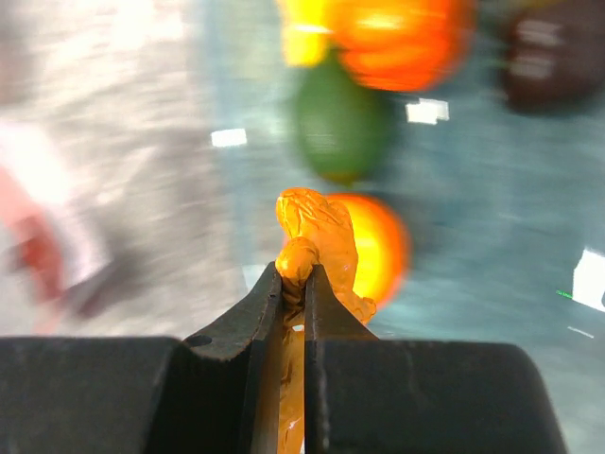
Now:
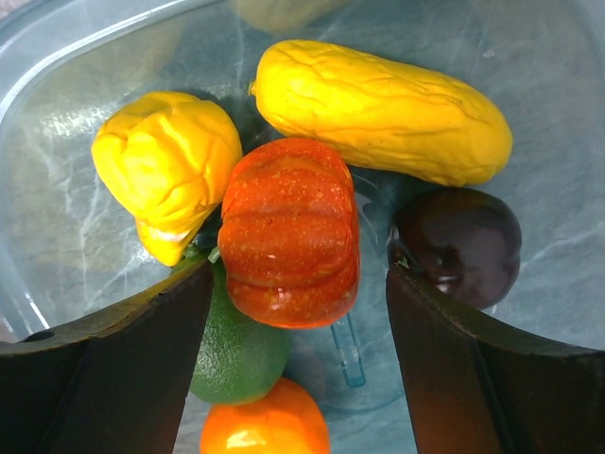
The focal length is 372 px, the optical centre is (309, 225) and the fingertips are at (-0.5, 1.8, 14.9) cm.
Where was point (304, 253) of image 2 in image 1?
out of view
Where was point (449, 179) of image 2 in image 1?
out of view
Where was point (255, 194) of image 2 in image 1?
out of view
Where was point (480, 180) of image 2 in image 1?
out of view
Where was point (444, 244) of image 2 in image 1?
[550, 19]
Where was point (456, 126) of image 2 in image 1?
out of view
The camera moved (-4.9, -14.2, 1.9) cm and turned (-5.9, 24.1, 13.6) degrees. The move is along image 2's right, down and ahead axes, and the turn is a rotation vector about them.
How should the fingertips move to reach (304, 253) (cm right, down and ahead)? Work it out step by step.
Match in image 1: out of view, so can't triangulate
Estimated depth ≈ 12.9 cm
Right of the camera = (x - centre x) × depth / focal length = (304 - 309) × 12.9 / 372 = -0.2 cm
Down from the camera = (y - centre y) × depth / focal length = (253 - 225) × 12.9 / 372 = 1.0 cm
From the fingertips = (right, down, depth) - fingertips = (-0.2, 1.0, 12.9) - (-0.5, 1.8, 14.9) = (0.3, -0.8, -2.0) cm
Would the fingertips close on that exact spot? no
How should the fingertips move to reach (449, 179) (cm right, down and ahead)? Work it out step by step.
Match in image 1: out of view, so can't triangulate
Estimated depth ≈ 17.4 cm
Right of the camera = (x - centre x) × depth / focal length = (449 - 309) × 17.4 / 372 = 6.5 cm
Down from the camera = (y - centre y) × depth / focal length = (179 - 225) × 17.4 / 372 = -2.2 cm
From the fingertips = (right, down, depth) - fingertips = (6.5, -2.2, 17.4) - (-0.5, 1.8, 14.9) = (7.0, -4.0, 2.5) cm
Would the fingertips close on that exact spot? no
